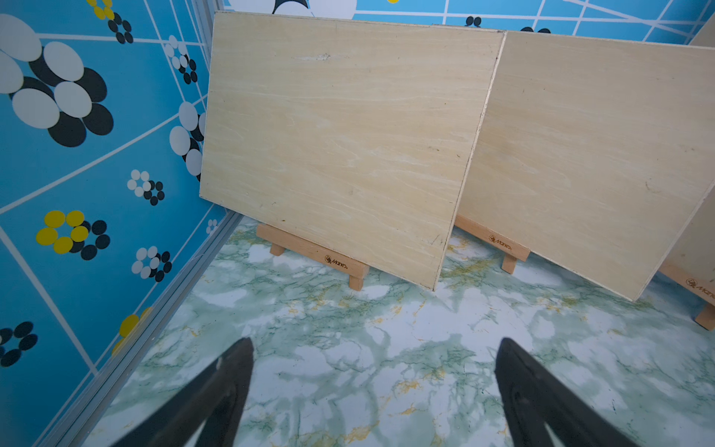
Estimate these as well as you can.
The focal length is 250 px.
What's the camera depth reading for the surface at <552, 120>? Report lengths in cm. A rough figure will do. Return JSON.
Answer:
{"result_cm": 39}
The surface at <582, 210> vs the surface at <486, 44>: is the first one nearer the camera? Return JSON.
Answer:
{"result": false}
Which is further into the scene, the surface at <274, 184> or the surface at <621, 399>? Return JSON.
Answer:
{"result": "surface at <274, 184>"}
Report the depth value at the surface at <506, 82>. Report lengths in cm. A rough figure will do. Return JSON.
Answer:
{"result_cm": 43}
Checking: how far is the surface at <538, 365> from my camera right now? Report lengths in cm. A rough figure will do. Return JSON.
Answer:
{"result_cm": 8}
What's the as-the-crow-flies distance from the surface at <582, 210> to the surface at <274, 184>? Report lengths in cm. A rough figure will do. Return JSON.
Answer:
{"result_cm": 49}
